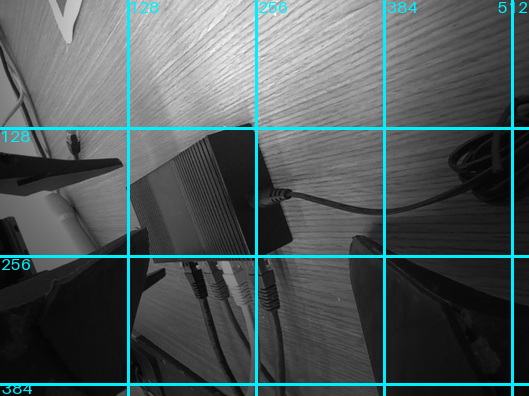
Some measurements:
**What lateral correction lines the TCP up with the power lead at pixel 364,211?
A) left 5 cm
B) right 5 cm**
B)

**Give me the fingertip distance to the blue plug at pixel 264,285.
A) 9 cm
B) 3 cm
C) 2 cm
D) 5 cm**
D)

